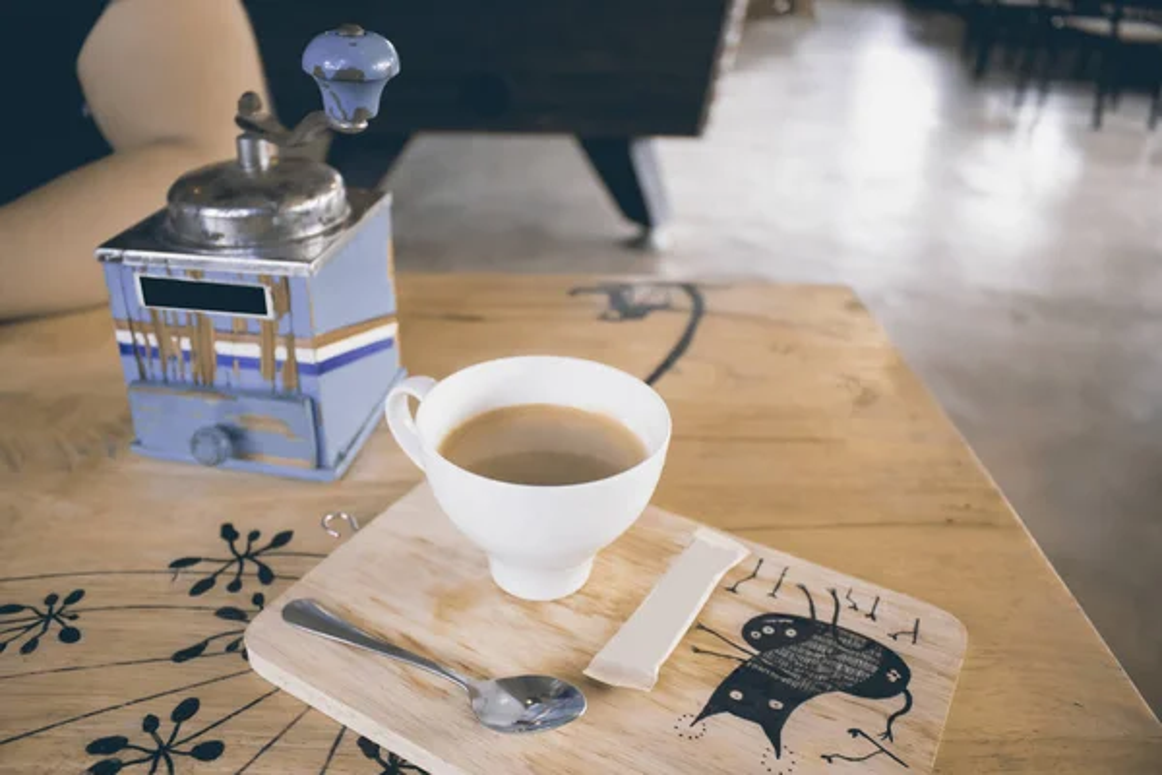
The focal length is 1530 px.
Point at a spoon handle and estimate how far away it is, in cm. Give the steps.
Location: (359, 638)
Opposite edges: (283, 607), (467, 682)
Size in the image = √((467 - 283)² + (682 - 607)²) = 199 px
Actual size ≈ 7.5 cm
Depth = focal length × actual size / size in the image = 1530 × 7.5 / 199 = 57.7 cm
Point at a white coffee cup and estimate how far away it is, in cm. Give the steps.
Location: (525, 512)
Opposite edges: (396, 386), (632, 524)
Size in the image = √((632 - 396)² + (524 - 386)²) = 273 px
Actual size ≈ 10.2 cm
Depth = focal length × actual size / size in the image = 1530 × 10.2 / 273 = 57.2 cm
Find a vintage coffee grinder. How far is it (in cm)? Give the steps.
Location: (264, 293)
Opposite edges: (217, 464), (345, 26)
Size in the image = √((345 - 217)² + (464 - 26)²) = 456 px
Actual size ≈ 20.0 cm
Depth = focal length × actual size / size in the image = 1530 × 20.0 / 456 = 67.1 cm
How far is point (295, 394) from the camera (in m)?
0.678
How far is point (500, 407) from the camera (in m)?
0.619
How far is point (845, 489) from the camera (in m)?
0.692
